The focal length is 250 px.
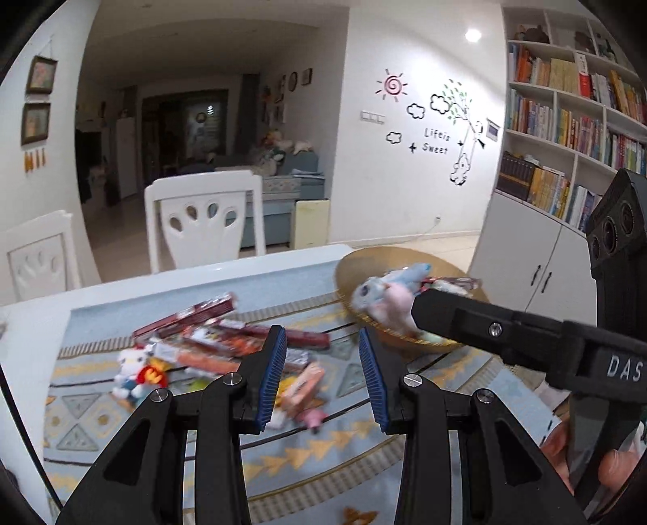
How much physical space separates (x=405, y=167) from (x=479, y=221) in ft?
6.169

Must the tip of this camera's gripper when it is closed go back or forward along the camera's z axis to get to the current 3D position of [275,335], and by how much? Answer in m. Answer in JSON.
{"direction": "back", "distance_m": 0.019}

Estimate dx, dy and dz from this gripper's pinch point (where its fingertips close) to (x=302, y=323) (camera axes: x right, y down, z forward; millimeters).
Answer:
(-28, 52, 259)

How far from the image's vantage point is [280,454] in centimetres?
20.5

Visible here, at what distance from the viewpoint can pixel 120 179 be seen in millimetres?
3418

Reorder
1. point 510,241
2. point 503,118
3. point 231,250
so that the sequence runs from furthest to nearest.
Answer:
point 503,118 → point 510,241 → point 231,250

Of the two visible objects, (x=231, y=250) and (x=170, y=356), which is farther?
(x=231, y=250)

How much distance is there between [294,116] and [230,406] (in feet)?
10.357

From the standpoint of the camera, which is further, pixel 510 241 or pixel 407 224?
pixel 407 224

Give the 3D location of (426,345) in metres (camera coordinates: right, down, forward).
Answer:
(0.127, 0.092, 0.270)

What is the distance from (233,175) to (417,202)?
232.9 cm

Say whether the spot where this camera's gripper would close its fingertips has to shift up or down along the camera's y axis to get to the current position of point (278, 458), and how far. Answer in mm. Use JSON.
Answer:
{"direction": "down", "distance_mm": 162}

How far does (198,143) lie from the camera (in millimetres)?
4267

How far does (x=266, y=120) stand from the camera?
366.7 centimetres

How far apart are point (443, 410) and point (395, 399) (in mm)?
17

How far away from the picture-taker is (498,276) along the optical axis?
1.267 meters

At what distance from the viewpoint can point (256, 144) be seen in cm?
411.5

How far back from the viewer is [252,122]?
4.407 metres

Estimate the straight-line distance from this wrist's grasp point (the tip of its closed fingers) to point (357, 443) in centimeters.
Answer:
18.7

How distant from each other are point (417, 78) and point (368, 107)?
2.380ft

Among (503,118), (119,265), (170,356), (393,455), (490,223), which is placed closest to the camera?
(393,455)

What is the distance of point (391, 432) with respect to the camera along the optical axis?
66 millimetres

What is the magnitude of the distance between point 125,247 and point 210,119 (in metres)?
3.546

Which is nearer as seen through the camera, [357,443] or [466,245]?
[357,443]

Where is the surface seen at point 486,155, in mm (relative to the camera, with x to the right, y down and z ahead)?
(2328, -1594, 2651)

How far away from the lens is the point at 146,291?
40.3 centimetres

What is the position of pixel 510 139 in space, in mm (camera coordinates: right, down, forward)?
(1161, -790, 1028)
